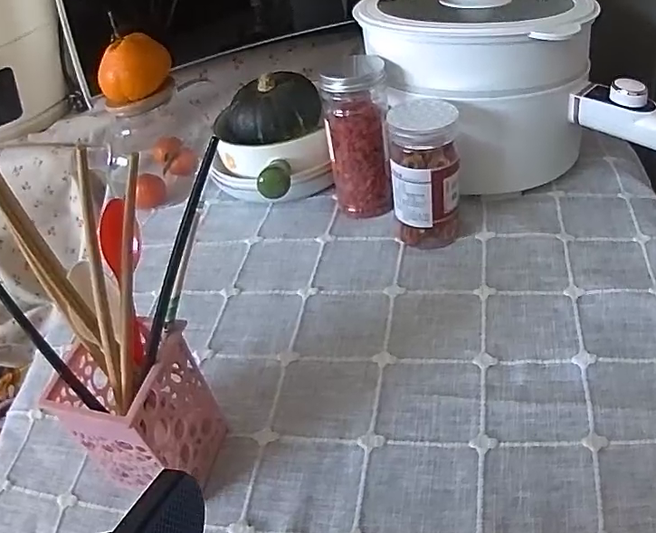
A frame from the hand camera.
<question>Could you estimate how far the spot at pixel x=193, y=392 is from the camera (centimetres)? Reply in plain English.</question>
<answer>The range from the camera to the spot at pixel x=193, y=392 is 33.3 cm.</answer>
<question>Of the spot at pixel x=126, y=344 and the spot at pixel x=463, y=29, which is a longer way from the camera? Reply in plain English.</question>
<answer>Of the two, the spot at pixel x=126, y=344 and the spot at pixel x=463, y=29, the farther is the spot at pixel x=463, y=29.</answer>
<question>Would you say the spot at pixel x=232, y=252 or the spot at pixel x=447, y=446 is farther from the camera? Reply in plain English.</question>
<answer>Between the spot at pixel x=232, y=252 and the spot at pixel x=447, y=446, the one lying at greater depth is the spot at pixel x=232, y=252.</answer>
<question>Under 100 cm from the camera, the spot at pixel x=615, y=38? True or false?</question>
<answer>True</answer>
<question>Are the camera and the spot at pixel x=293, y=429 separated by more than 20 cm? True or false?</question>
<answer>True</answer>
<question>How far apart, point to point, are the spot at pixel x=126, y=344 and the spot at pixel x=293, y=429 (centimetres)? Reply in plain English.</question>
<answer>The distance of the spot at pixel x=126, y=344 from the spot at pixel x=293, y=429 is about 12.9 cm.</answer>
